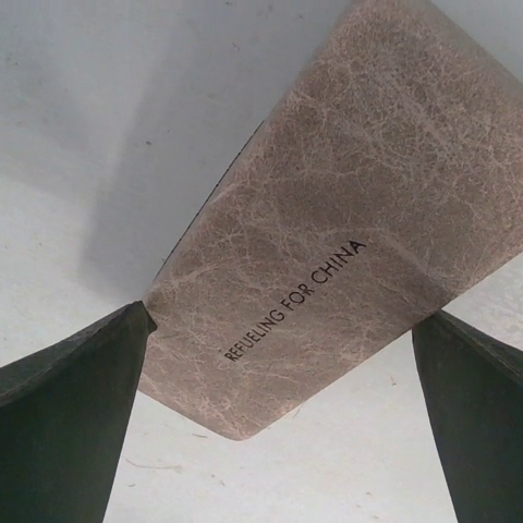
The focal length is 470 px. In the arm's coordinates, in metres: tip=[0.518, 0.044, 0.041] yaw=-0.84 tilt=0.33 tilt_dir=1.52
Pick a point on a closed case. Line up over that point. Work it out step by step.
Closed case: pixel (368, 207)
Going straight down, the gripper lands at: (279, 314)
Gap right in the image ≈ 0.024 m
Gap up in the image ≈ 0.049 m
Image right, in the arm's axes = (cos(yaw), sin(yaw)) = (cos(-0.84), sin(-0.84)) = (0.667, -0.745)
Image up, in the arm's axes = (-sin(yaw), cos(yaw)) = (0.745, 0.667)
Move = gap right * image right + gap up * image up = 0.024 * (0.667, -0.745) + 0.049 * (0.745, 0.667) = (0.053, 0.015) m
Target = tip + move = (0.518, 0.044) + (0.053, 0.015) = (0.571, 0.059) m
Distance to move = sqrt(0.053^2 + 0.015^2) = 0.055 m
Lined up already (within 0.02 m)? 0.055 >= 0.02, so no
